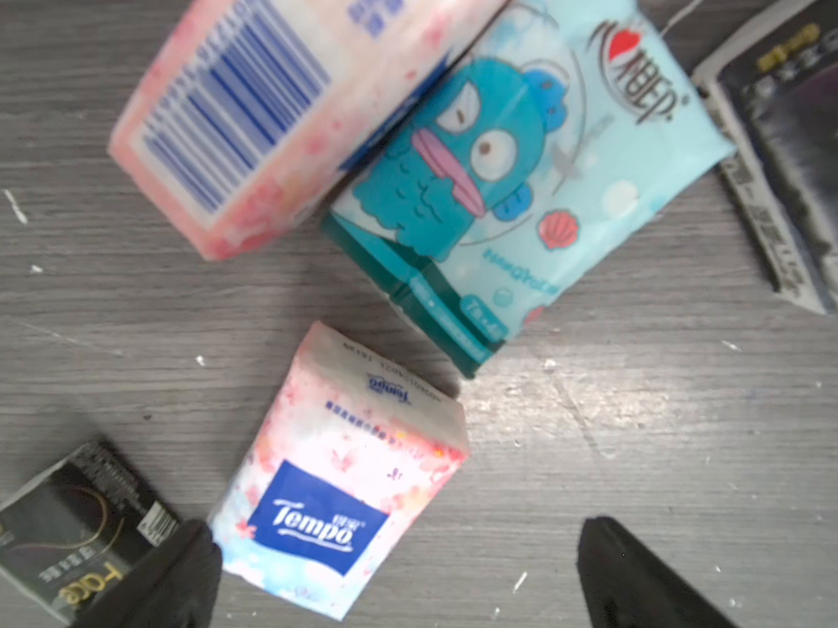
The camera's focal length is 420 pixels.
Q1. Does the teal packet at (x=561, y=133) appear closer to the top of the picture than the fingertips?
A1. yes

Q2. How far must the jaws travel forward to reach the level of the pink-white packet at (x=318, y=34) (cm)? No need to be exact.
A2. 1

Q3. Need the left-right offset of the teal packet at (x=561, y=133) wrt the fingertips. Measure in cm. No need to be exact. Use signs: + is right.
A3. 3

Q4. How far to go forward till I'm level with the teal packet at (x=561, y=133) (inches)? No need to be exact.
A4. 1

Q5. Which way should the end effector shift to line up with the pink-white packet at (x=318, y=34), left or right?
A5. left

